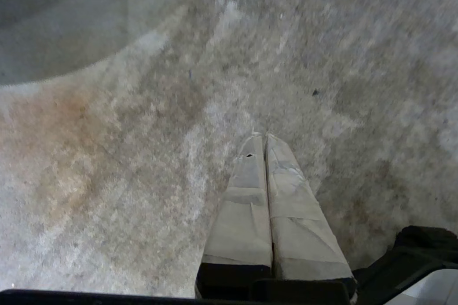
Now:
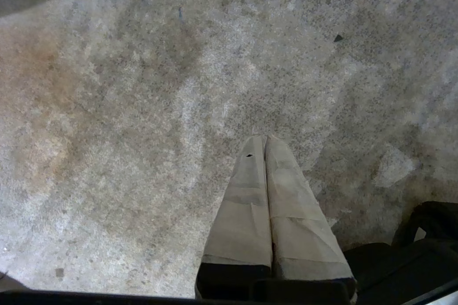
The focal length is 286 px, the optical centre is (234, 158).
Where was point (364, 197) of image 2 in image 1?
[350, 226]
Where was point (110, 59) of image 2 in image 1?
[131, 110]
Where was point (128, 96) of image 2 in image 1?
[143, 139]
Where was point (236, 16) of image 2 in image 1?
[234, 77]
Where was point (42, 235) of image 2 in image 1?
[50, 269]
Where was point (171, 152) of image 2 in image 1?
[178, 187]
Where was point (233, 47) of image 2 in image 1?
[232, 99]
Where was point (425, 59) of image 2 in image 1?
[386, 107]
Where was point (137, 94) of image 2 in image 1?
[151, 137]
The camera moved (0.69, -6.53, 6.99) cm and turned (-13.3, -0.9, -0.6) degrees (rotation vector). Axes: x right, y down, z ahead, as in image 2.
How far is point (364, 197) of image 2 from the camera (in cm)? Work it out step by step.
In image 1: (350, 226)
Lens distortion: small
Without the rotation = (350, 226) rotated by (13.3, 0.9, 0.6) degrees = (352, 160)
Disparity in y = 160 − 197 = -37 px
Pixels from centre = 160 − 158 = 2 px
Depth = (focal length × move down − pixels from centre × move ahead) / disparity = (286 × (-6.53) − 2 × 6.99) / (-37) = (-1867.58 − 13.98) / (-37) = -1881.56 / (-37) = 50.9 cm
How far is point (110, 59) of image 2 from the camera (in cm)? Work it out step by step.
In image 1: (131, 110)
Lens distortion: small
Without the rotation = (131, 110) rotated by (13.3, 0.9, 0.6) degrees = (130, 37)
Disparity in y = 37 − 59 = -22 px
Pixels from centre = 37 − 158 = -121 px
Depth = (focal length × move down − pixels from centre × move ahead) / disparity = (286 × (-6.53) − (-121) × 6.99) / (-22) = (-1867.58 − (-845.79)) / (-22) = -1021.79 / (-22) = 46.4 cm
